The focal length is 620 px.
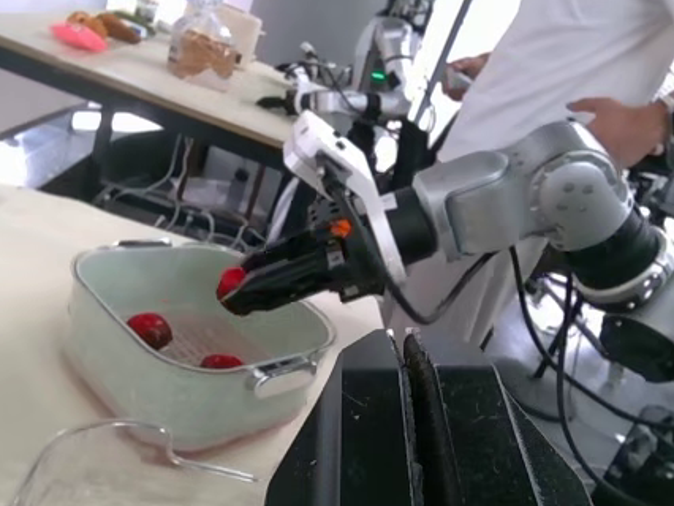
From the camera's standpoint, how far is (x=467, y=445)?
0.206 ft

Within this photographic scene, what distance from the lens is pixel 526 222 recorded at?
386 millimetres

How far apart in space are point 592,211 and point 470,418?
335 millimetres

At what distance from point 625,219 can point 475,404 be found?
0.349m

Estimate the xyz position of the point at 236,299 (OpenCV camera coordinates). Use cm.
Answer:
(-6.4, 3.0, 40.1)

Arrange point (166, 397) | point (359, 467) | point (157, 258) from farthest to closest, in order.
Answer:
1. point (157, 258)
2. point (166, 397)
3. point (359, 467)

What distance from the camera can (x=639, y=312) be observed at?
39.5cm

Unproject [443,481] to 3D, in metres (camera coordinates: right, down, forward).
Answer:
(0.011, 0.023, 0.061)

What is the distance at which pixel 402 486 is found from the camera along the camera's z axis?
59 millimetres

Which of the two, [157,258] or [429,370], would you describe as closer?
[429,370]

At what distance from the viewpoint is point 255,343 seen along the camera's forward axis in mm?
457

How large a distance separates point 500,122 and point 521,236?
0.699 metres

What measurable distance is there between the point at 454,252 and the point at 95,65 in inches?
38.80

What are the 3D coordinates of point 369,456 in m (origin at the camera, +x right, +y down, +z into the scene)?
(0.003, 0.021, 0.062)

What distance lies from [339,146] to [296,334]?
132 mm

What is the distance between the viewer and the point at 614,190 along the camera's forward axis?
1.205 feet

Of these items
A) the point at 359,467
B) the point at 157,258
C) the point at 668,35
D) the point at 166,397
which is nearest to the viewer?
the point at 359,467

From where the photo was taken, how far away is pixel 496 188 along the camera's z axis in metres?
0.378

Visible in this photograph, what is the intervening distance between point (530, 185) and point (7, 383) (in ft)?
1.123

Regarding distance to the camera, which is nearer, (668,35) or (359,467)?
(359,467)

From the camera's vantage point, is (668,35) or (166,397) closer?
(166,397)

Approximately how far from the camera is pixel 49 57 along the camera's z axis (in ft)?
3.680

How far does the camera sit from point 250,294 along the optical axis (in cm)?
39.6
